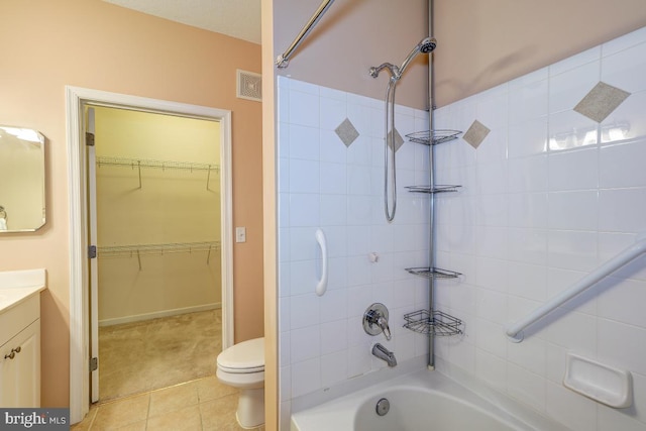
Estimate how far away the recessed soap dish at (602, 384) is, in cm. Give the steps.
Edges: (564, 372), (633, 394)
Real size ~ 24.2 cm
Size in the image = sqrt((633 - 564)**2 + (394 - 372)**2) = 72 px
Focal length ~ 270 px
Depth = focal length * real size / size in the image = 270 * 24.2 / 72 = 90.8 cm
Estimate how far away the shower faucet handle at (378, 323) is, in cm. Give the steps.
Edges: (376, 302), (376, 336)
Real size ~ 16.3 cm
Size in the image = 336 - 302 = 34 px
Depth = focal length * real size / size in the image = 270 * 16.3 / 34 = 129.4 cm
